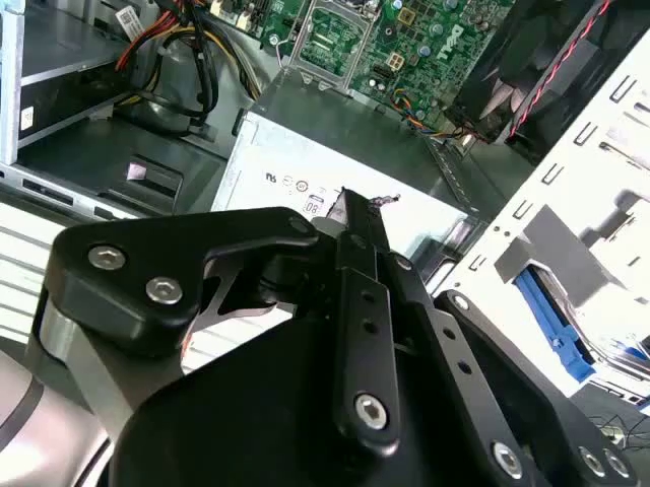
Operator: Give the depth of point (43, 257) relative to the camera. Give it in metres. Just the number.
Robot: 0.351
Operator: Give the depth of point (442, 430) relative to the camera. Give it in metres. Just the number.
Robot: 0.073
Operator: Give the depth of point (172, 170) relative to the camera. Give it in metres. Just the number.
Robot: 0.220
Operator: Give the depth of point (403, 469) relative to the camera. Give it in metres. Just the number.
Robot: 0.064
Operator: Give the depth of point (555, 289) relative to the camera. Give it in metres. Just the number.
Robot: 0.350
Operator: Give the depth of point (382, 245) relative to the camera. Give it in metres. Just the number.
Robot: 0.130
